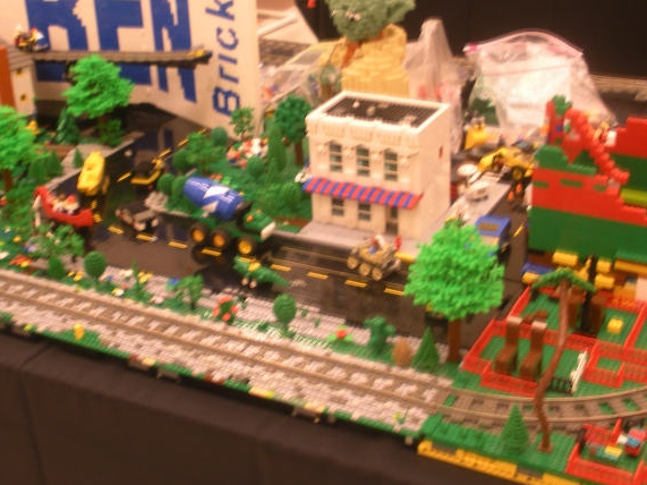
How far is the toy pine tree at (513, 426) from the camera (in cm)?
121.5
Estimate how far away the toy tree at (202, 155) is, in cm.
200.5
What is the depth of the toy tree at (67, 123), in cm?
218.9
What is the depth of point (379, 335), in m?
1.41
